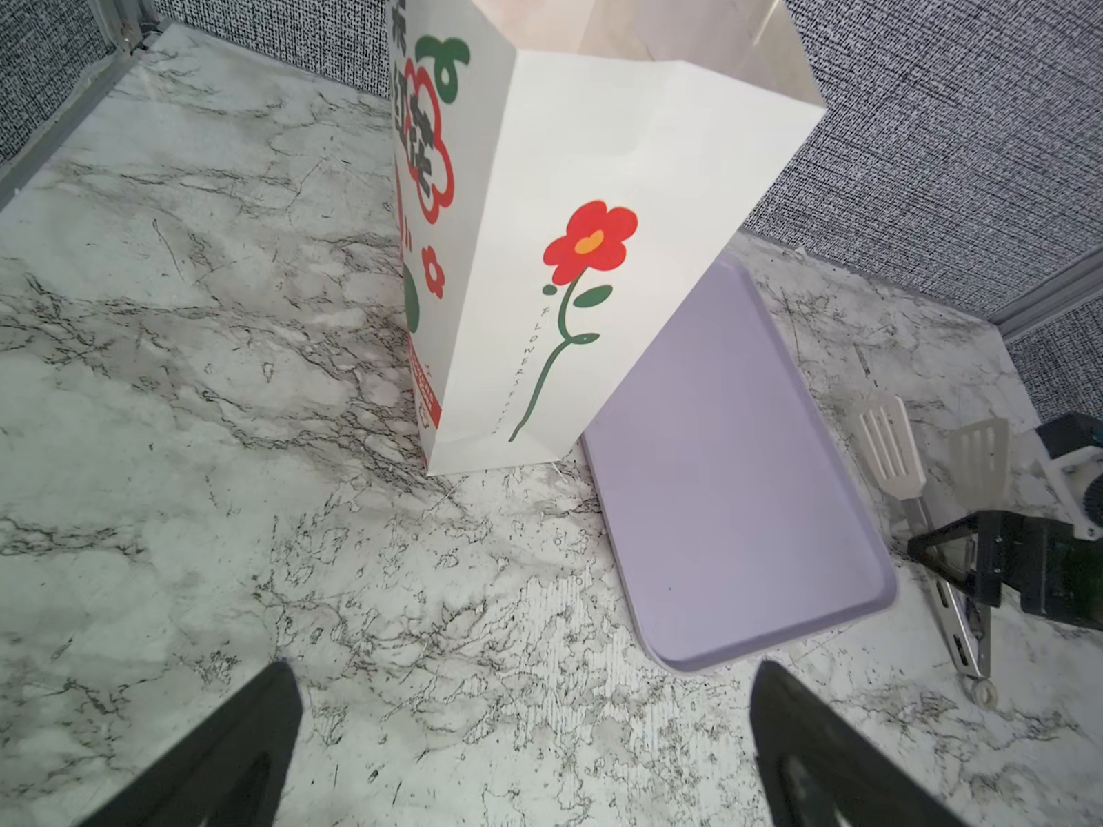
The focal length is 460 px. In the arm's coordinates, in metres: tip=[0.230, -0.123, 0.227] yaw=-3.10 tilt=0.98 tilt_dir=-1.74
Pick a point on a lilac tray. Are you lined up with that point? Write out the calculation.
Lilac tray: at (751, 555)
Spot straight below the gripper: (408, 687)
Error right in the picture ≈ 0.272 m
Error up in the picture ≈ 0.088 m
Picture right, in the arm's axes = (cos(yaw), sin(yaw)) = (cos(-3.10), sin(-3.10)) = (-0.999, -0.042)
Picture up, in the arm's axes = (-sin(yaw), cos(yaw)) = (0.042, -0.999)
Move = error right * picture right + error up * picture up = 0.272 * (-0.999, -0.042) + 0.088 * (0.042, -0.999) = (-0.268, -0.099) m
Target = tip + move = (0.230, -0.123) + (-0.268, -0.099) = (-0.038, -0.222) m
Length of the move = sqrt((-0.268)^2 + (-0.099)^2) = 0.286 m
Lined up (within 0.02 m)? 0.286 >= 0.02, so no
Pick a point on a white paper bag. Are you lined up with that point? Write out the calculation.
White paper bag: at (599, 127)
Spot straight below the gripper: (408, 687)
Error right in the picture ≈ 0.019 m
Error up in the picture ≈ 0.141 m
Picture right, in the arm's axes = (cos(yaw), sin(yaw)) = (cos(-3.10), sin(-3.10)) = (-0.999, -0.042)
Picture up, in the arm's axes = (-sin(yaw), cos(yaw)) = (0.042, -0.999)
Move = error right * picture right + error up * picture up = 0.019 * (-0.999, -0.042) + 0.141 * (0.042, -0.999) = (-0.013, -0.142) m
Target = tip + move = (0.230, -0.123) + (-0.013, -0.142) = (0.217, -0.265) m
Length of the move = sqrt((-0.013)^2 + (-0.142)^2) = 0.143 m
Lined up (within 0.02 m)? 0.143 >= 0.02, so no
